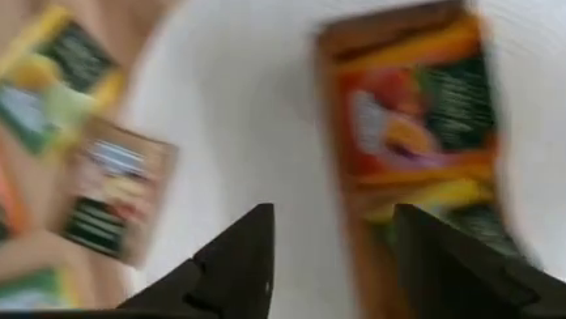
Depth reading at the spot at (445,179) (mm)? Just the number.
195
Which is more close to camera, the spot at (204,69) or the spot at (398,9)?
spot at (398,9)
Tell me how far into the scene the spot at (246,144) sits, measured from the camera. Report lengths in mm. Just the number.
253
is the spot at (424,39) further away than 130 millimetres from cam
yes
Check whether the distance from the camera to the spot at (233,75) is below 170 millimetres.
no
